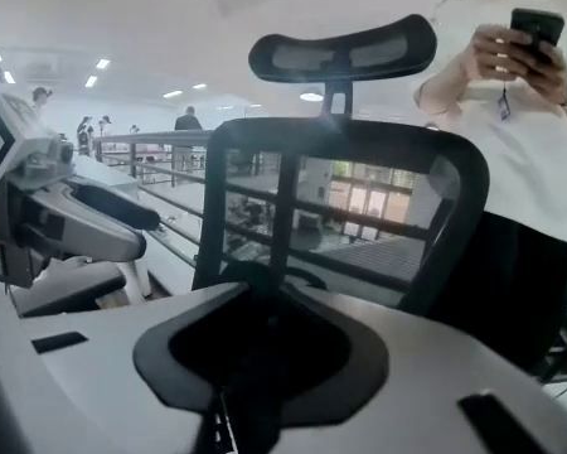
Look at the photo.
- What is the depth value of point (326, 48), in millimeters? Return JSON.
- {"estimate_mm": 289}
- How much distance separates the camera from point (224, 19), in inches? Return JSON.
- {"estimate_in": 82.0}
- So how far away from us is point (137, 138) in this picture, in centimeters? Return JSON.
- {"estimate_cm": 110.5}
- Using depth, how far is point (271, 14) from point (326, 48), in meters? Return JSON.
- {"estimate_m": 3.908}
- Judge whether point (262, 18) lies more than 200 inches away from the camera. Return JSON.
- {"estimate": false}
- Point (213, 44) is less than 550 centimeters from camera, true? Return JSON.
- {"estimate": true}
